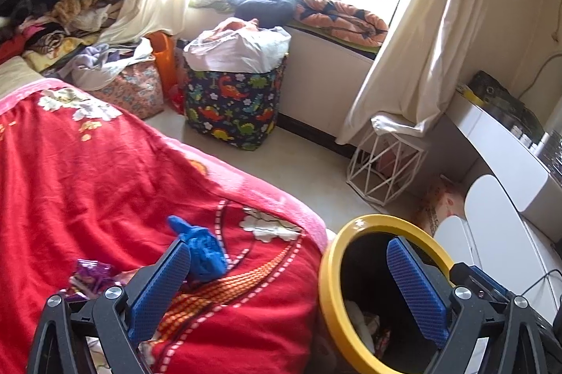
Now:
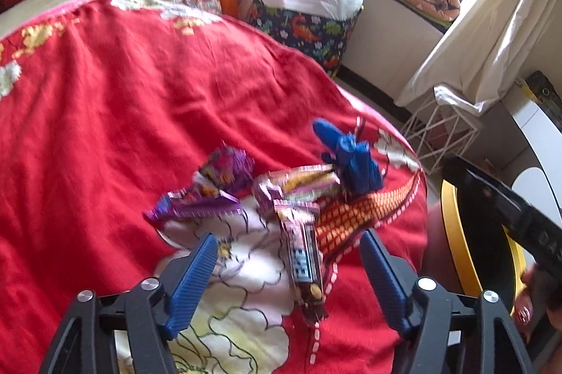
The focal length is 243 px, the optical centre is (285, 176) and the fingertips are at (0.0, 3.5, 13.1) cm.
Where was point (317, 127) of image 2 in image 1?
[170, 223]
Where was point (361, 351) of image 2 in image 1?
out of view
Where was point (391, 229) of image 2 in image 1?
[238, 310]
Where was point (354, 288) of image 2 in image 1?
[192, 362]
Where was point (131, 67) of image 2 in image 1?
[41, 183]
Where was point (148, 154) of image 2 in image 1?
[51, 259]
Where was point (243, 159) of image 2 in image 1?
[95, 268]
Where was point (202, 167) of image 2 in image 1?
[74, 273]
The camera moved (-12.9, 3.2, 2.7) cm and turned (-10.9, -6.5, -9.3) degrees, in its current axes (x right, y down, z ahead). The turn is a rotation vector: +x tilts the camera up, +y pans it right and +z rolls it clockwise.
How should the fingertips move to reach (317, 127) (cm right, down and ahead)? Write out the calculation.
Match in image 1: (170, 223)
Lens distortion: too large to triangulate
Depth ≈ 22.5 cm
Right of the camera ≈ 3.0 cm
Down from the camera ≈ -4.7 cm
From the fingertips = (right, down, depth) − fingertips = (3.0, -4.7, 22.5) − (0.0, 3.5, 13.1) = (3.0, -8.2, 9.4) cm
Would closing now pinch that exact spot? no
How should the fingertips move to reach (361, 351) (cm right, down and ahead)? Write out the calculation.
Match in image 1: out of view, so can't triangulate
Depth ≈ 12.6 cm
Right of the camera ≈ 5.1 cm
Down from the camera ≈ 11.8 cm
From the fingertips = (right, down, depth) − fingertips = (5.1, 11.8, 12.6) − (0.0, 3.5, 13.1) = (5.1, 8.3, -0.5) cm
Would closing now pinch that exact spot? no
